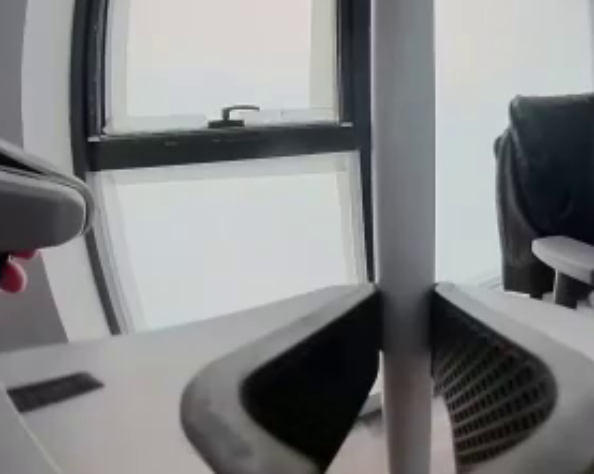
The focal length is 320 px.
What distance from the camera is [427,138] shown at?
3.36 inches

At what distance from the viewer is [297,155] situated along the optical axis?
1.089 metres

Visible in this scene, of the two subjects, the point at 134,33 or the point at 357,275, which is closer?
the point at 134,33

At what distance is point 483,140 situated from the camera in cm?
124.5

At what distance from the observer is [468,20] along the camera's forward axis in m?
1.049

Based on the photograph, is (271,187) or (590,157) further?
(271,187)

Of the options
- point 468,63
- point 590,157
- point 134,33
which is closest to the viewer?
point 590,157

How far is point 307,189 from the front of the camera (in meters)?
1.187

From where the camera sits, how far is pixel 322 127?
1.065 meters

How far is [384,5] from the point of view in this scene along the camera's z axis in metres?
0.075

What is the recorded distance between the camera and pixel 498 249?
144.4 centimetres

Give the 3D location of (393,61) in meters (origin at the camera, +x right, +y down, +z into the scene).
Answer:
(0.025, -0.049, 0.080)

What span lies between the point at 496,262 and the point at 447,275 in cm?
31.1

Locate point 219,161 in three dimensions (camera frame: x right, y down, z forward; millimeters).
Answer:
(-252, -228, 1062)

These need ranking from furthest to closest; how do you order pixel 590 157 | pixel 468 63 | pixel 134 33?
1. pixel 468 63
2. pixel 134 33
3. pixel 590 157

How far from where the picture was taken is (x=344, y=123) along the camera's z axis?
106.8 centimetres

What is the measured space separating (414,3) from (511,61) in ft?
5.286

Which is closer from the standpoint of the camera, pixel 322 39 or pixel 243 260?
pixel 322 39

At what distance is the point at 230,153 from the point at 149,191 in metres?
0.310

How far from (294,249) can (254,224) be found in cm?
17.6

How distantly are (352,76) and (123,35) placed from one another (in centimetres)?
78.8

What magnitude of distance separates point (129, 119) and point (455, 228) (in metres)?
1.348

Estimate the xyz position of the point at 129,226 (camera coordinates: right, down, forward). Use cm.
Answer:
(-56.7, -1.3, 114.6)
